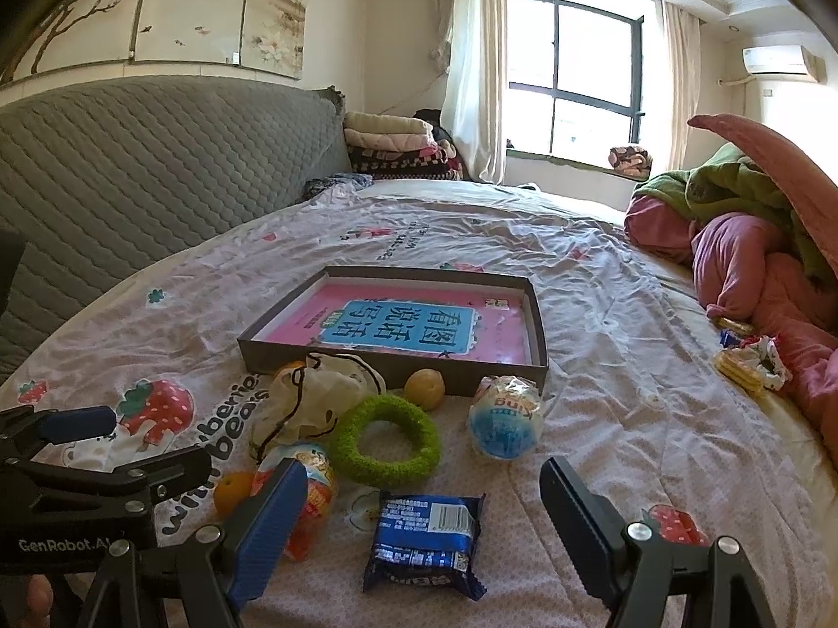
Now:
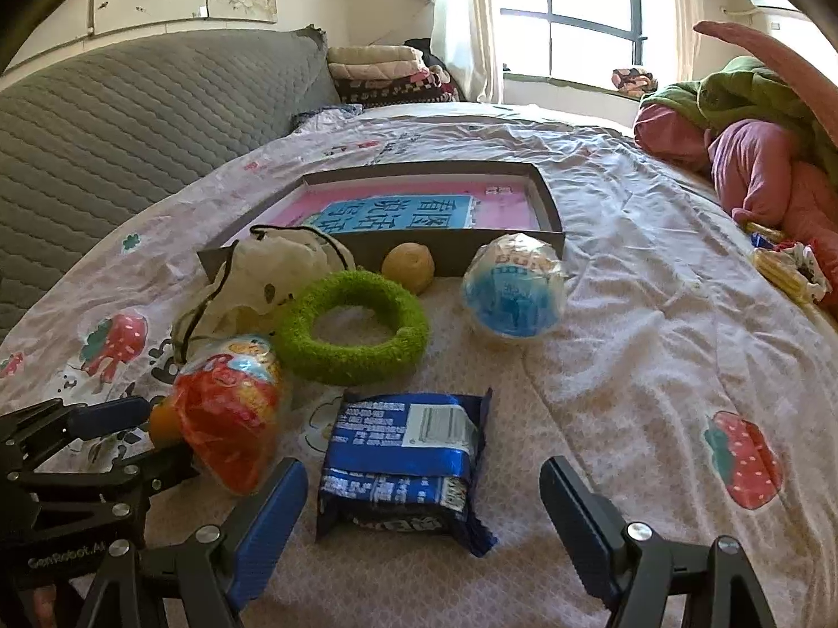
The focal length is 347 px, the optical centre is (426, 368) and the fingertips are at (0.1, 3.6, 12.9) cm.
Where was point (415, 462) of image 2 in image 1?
[436, 541]
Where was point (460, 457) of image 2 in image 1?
[465, 539]
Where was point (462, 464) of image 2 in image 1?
[466, 543]
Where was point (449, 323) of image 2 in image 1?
[456, 440]
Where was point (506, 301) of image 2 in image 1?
[500, 434]
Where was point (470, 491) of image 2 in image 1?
[470, 561]
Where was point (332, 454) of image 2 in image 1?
[381, 535]
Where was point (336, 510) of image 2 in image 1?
[381, 570]
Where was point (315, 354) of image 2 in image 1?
[366, 468]
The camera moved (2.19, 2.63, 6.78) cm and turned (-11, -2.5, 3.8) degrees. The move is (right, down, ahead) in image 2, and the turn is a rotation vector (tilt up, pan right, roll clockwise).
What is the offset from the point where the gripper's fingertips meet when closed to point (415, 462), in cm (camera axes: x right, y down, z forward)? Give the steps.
Same point in image 1: (436, 541)
Lens distortion: small
With the camera's turn undone = (436, 541) rotated by (11, 2.5, -3.8) degrees = (459, 463)
Parallax in x = 459 - 415 = 44 px
Pixels from centre = 459 - 426 = 33 px
Depth = (focal length * move right - pixels from centre * move ahead) / parallax = (347 * 2.19 - 33 * 6.78) / 44 = (759.93 - 223.74) / 44 = 536.19 / 44 = 12.2 cm
Right of the camera = (x - centre x) * depth / focal length = (415 - 426) * 12.2 / 347 = -0.4 cm
Down from the camera = (y - centre y) * depth / focal length = (462 - 368) * 12.2 / 347 = 3.3 cm
Offset = (right, down, depth) - fingertips = (-0.4, 3.3, 12.2) - (0.1, 3.6, 12.9) = (-0.5, -0.3, -0.7) cm
Between the fingers? yes
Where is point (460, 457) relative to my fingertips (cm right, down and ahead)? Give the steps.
Same point in image 1: (465, 539)
Lens distortion: too large to triangulate
Depth: about 11.5 cm
Right of the camera = (x - centre x) * depth / focal length = (460 - 426) * 11.5 / 347 = 1.1 cm
Down from the camera = (y - centre y) * depth / focal length = (457 - 368) * 11.5 / 347 = 2.9 cm
Offset = (right, down, depth) - fingertips = (1.1, 2.9, 11.5) - (0.1, 3.6, 12.9) = (1.0, -0.7, -1.4) cm
Between the fingers? yes
